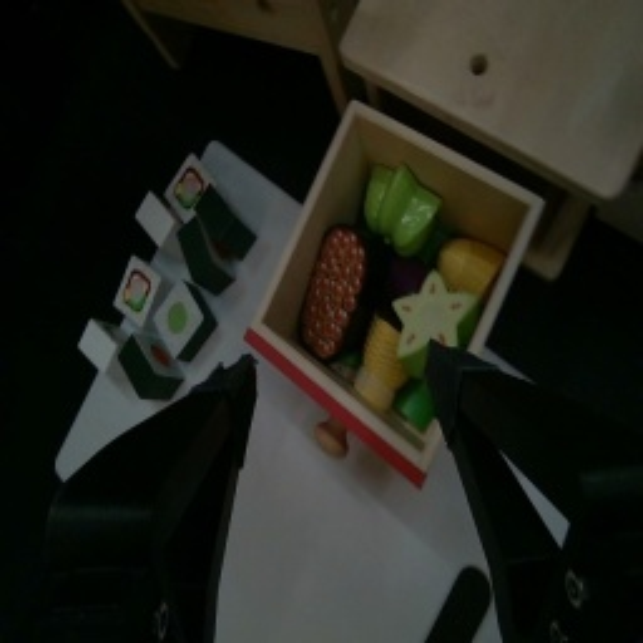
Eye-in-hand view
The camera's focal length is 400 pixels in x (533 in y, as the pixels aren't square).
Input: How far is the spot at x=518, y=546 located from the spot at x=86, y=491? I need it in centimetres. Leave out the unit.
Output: 10.2
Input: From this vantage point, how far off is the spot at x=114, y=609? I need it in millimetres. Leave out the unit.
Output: 66
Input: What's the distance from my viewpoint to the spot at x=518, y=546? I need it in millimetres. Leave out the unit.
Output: 102
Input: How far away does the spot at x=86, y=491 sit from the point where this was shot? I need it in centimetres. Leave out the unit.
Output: 7.3
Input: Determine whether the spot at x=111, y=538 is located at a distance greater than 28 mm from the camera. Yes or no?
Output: yes
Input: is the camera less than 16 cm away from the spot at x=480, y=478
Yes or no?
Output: yes
